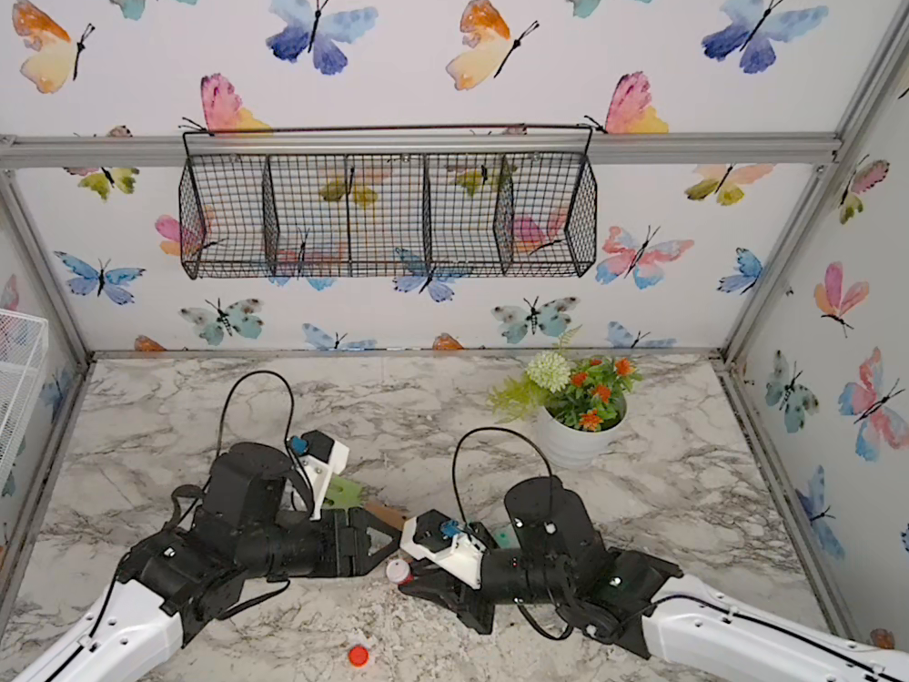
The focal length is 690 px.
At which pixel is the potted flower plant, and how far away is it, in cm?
(576, 403), 99.7 cm
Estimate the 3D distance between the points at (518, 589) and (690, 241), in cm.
72.7
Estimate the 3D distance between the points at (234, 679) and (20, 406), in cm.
42.4
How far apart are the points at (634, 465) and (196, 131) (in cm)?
82.1
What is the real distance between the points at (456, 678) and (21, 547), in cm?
67.9
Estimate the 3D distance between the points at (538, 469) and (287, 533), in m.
0.548
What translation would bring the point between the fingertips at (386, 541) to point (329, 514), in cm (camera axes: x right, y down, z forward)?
-5.6, -4.1, -8.7
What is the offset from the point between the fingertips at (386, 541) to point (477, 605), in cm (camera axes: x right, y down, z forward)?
9.1, 5.6, -5.3
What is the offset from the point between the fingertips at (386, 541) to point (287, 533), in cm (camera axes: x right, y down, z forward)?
-9.4, -2.5, -9.8
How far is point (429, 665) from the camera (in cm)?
88.3
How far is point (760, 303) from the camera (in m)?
1.165
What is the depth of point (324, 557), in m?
0.662
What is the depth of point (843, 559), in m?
0.996
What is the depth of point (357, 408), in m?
1.161
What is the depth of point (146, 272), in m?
1.145
